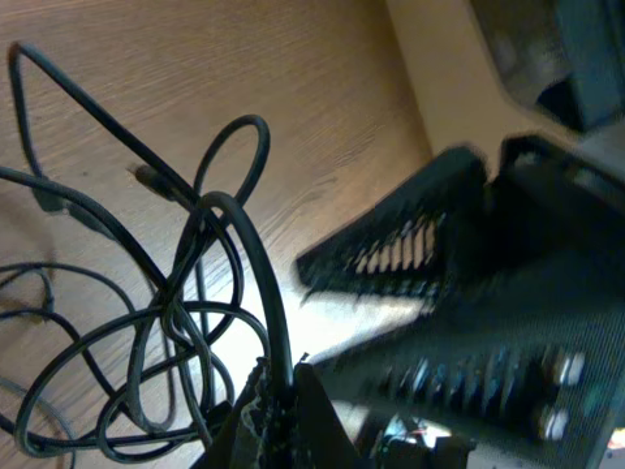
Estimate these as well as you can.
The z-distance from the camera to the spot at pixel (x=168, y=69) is 384 mm.
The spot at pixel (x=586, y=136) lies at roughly 121 mm from the camera.
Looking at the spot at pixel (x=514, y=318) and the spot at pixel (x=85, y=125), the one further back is the spot at pixel (x=85, y=125).
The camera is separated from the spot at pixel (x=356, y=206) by 627 mm.
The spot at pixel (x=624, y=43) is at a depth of 93 mm.
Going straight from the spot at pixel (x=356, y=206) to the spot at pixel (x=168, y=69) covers 332 mm.
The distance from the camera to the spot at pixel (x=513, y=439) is 115 mm.
